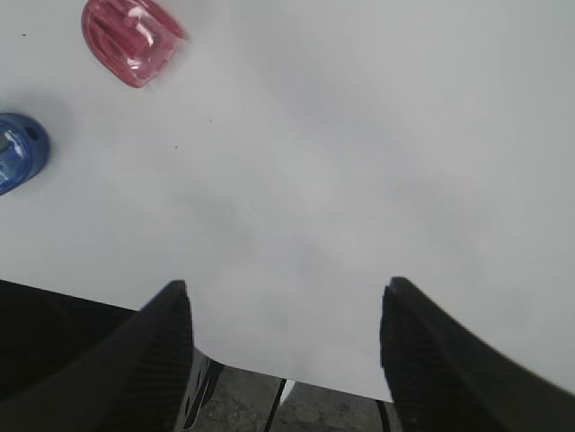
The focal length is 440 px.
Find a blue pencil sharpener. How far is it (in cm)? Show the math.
Pixel: (24, 143)
Opposite edges: (24, 116), (24, 182)
Apparent size = 182 - 116 = 66 px
True size ≈ 3.3 cm
Distance from the camera = focal length * true size / apparent size = 440 * 3.3 / 66 = 22.0 cm
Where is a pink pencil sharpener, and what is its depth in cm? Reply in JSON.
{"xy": [130, 35], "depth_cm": 20.6}
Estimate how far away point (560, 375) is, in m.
0.293
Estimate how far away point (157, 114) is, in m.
0.232
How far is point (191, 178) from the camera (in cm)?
24.4
